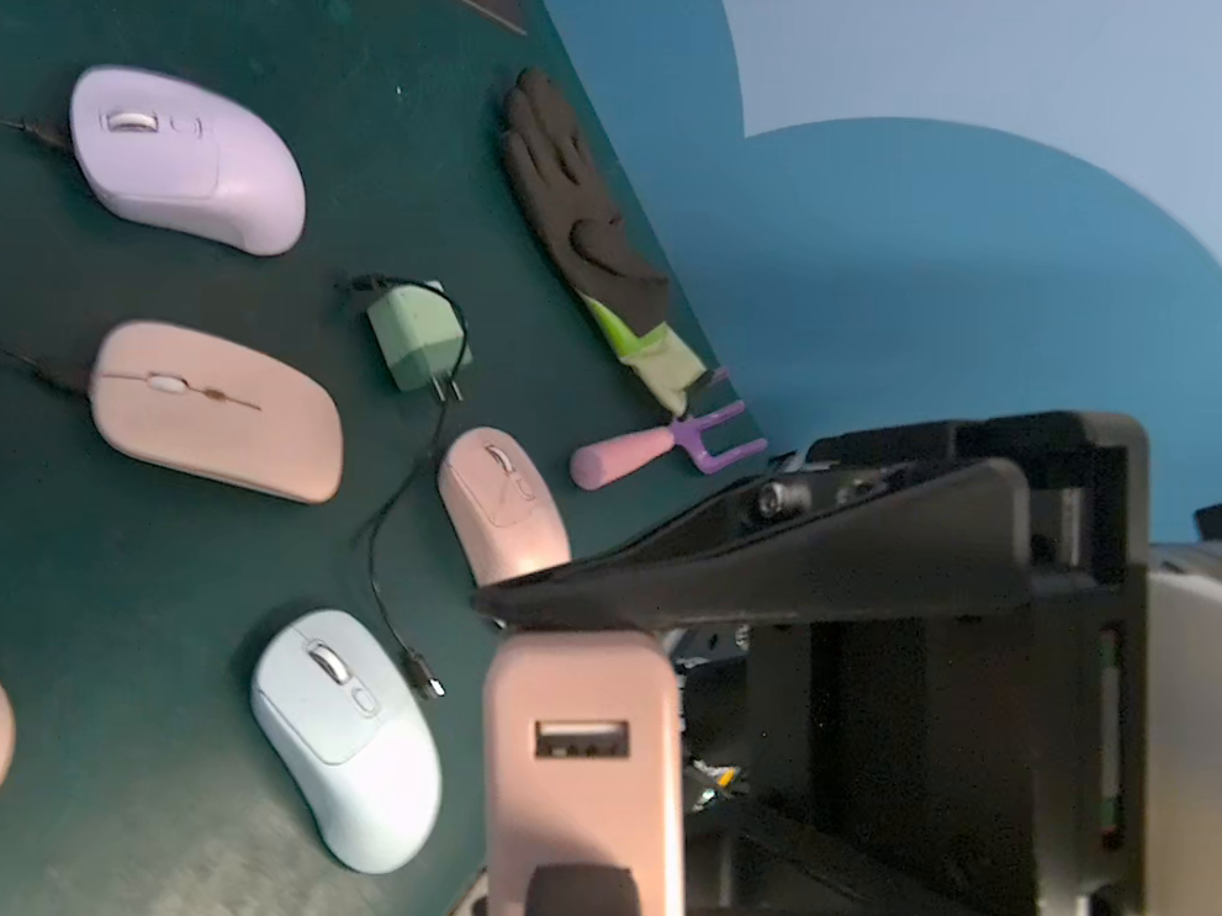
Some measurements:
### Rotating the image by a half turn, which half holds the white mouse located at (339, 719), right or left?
right

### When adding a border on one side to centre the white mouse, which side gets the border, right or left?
left

